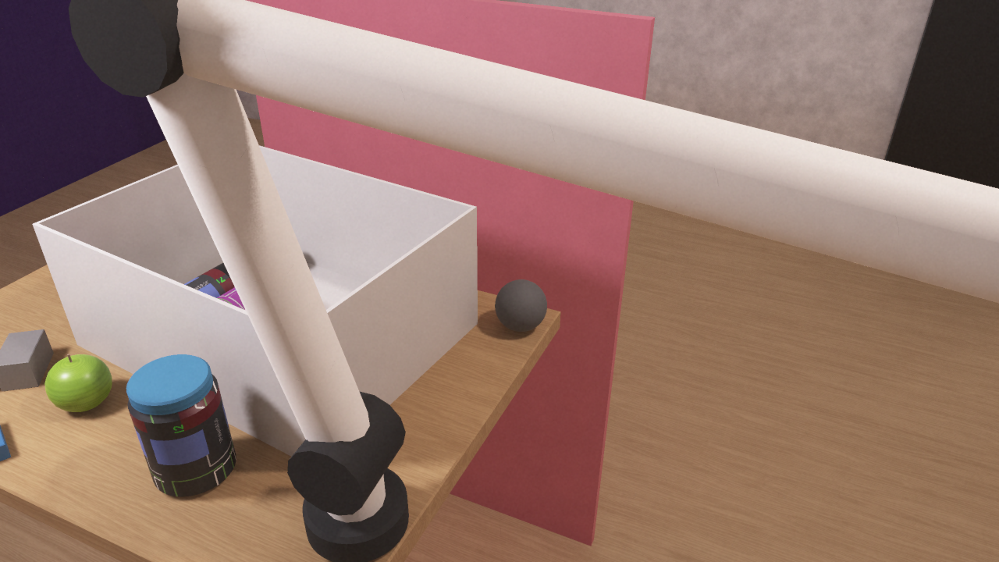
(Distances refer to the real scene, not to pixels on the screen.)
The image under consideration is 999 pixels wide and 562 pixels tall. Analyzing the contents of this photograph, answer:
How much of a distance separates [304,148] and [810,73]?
2.096 metres

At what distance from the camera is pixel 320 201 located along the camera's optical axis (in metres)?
1.010

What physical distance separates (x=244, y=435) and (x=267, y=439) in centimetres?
3.2

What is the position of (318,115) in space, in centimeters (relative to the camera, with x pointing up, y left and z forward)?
(30.7, 33.7, 137.4)

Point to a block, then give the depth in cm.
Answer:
(24, 360), 83.5 cm

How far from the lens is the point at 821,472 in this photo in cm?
183.4

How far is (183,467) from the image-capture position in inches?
27.21

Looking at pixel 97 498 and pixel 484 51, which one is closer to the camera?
pixel 97 498

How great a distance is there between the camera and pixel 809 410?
202.7 centimetres

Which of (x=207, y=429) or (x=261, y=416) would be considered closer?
(x=207, y=429)

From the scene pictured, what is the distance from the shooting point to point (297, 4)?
4.176 ft

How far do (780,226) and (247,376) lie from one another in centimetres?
54.6

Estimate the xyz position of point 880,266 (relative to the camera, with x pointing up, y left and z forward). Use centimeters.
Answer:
(0.7, -19.7, 38.1)

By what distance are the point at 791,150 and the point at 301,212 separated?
0.791 m

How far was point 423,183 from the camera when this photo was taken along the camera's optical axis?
1347 mm

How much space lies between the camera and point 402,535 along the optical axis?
2.212 ft

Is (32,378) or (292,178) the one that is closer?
(32,378)

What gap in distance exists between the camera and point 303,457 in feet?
1.980
